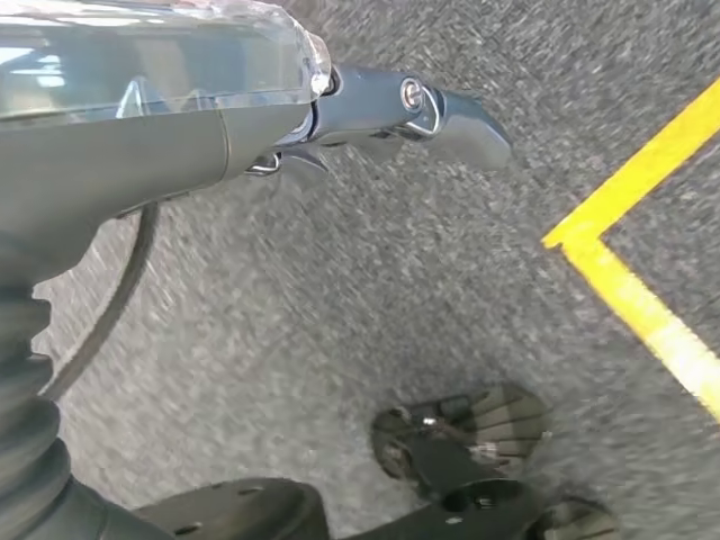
the point at column 498, row 262 distance to camera: 59 cm
the point at column 549, row 113 / the point at column 101, row 429 distance: 90 cm
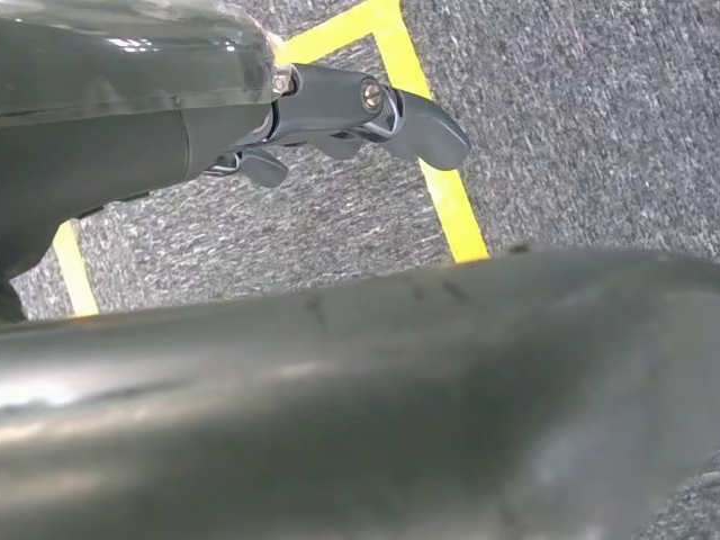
the point at column 543, row 104 distance to camera: 58 cm
the point at column 548, row 142 / the point at column 358, row 232 distance: 25 cm
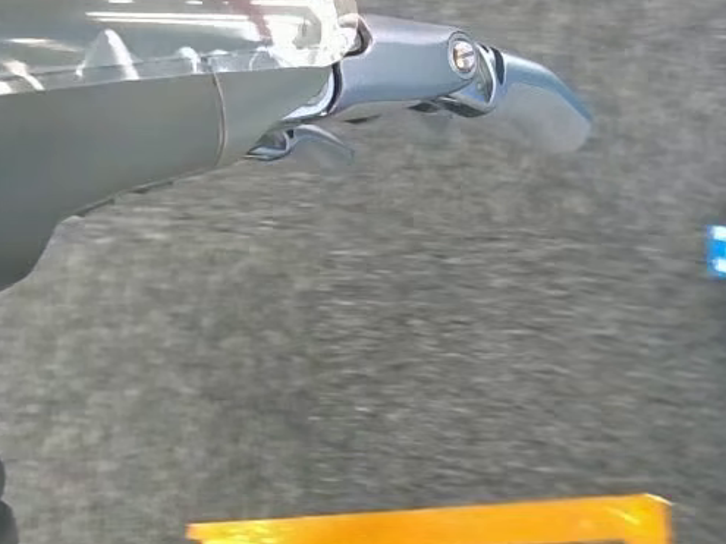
the point at column 101, row 320 distance to camera: 72 cm
the point at column 153, row 272 / the point at column 486, row 521 distance: 44 cm
